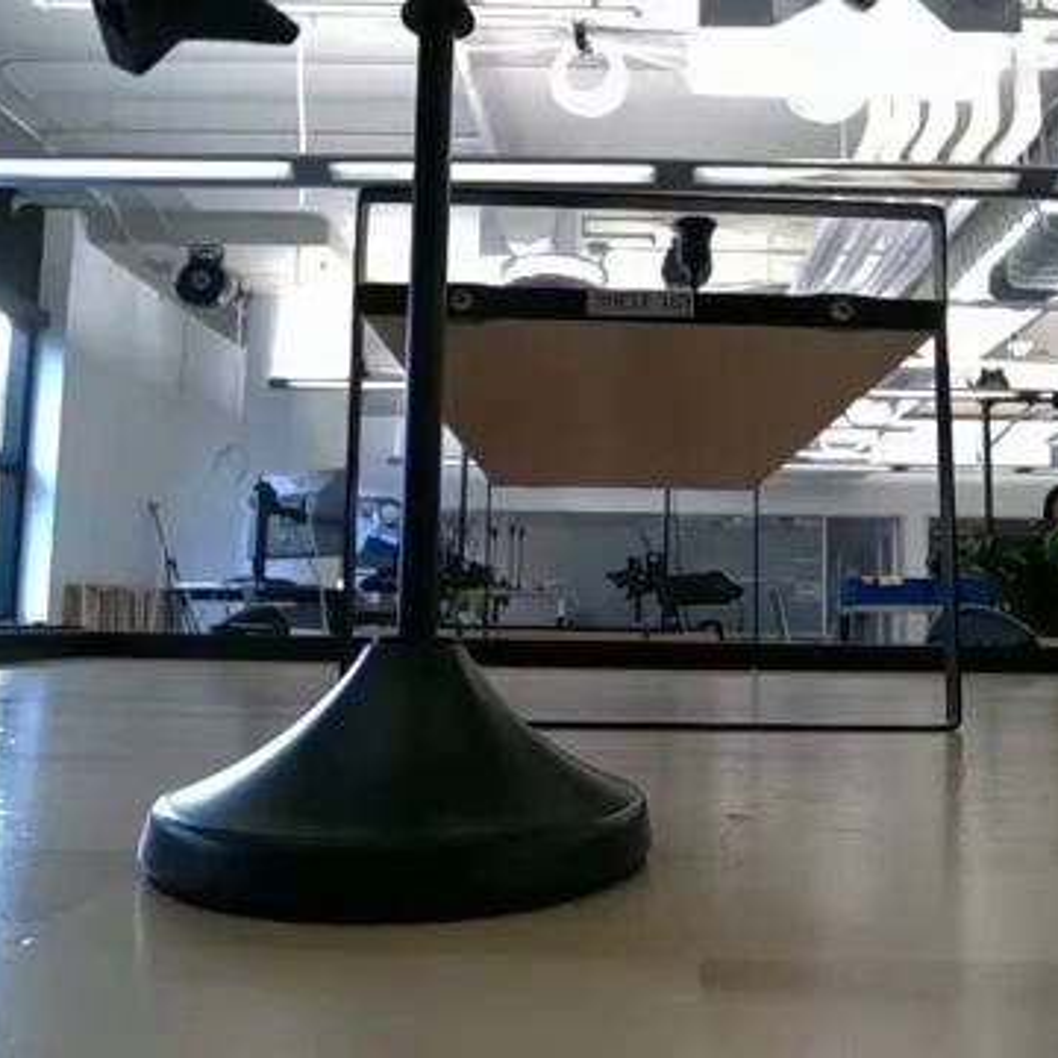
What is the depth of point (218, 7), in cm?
44.0
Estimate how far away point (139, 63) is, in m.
0.472
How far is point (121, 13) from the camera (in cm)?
45.1
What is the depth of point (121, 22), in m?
0.452
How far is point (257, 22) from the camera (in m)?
0.439
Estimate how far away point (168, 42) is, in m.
0.485
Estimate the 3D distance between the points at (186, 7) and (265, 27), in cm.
3.6
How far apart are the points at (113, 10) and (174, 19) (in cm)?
3.4
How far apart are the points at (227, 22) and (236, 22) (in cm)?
0.4
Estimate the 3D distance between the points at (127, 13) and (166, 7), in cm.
3.5
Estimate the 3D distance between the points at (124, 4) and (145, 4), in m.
0.025
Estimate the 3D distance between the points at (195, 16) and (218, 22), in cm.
1.0
